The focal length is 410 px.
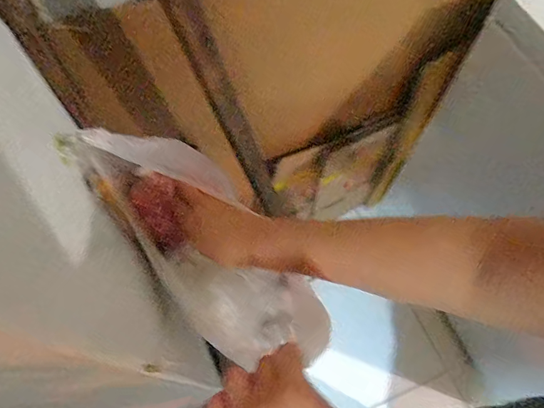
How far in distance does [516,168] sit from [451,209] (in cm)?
23.7

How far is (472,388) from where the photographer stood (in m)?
1.14

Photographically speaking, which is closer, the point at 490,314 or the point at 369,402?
the point at 490,314

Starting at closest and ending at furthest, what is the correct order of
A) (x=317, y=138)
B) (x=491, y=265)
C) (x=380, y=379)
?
(x=491, y=265), (x=317, y=138), (x=380, y=379)

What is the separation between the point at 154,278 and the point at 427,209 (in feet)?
3.26

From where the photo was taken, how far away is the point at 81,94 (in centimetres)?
61.0

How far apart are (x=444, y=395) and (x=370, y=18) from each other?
100.0 centimetres

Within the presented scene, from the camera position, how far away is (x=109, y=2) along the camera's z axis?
535mm

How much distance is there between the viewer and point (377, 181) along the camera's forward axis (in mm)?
1216

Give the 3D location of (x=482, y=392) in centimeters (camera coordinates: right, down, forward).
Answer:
(56.4, 50.7, 113.2)

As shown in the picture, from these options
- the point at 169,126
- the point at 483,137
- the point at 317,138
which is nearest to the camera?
the point at 169,126

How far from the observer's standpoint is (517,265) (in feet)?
1.13

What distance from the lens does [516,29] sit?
69.1cm

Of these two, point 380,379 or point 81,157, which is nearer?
point 81,157

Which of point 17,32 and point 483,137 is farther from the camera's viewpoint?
point 483,137

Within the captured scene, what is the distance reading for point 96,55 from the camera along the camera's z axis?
1.911ft

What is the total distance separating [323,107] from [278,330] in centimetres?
66.2

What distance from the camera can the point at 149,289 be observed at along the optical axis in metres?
0.50

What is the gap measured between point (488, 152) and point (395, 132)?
0.23m

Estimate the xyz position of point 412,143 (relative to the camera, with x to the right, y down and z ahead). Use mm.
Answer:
(355, -153, 1064)

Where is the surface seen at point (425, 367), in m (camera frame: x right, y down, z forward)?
(0.432, 0.460, 1.179)

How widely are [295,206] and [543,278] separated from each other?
874 mm

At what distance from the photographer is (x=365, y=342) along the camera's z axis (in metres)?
1.22
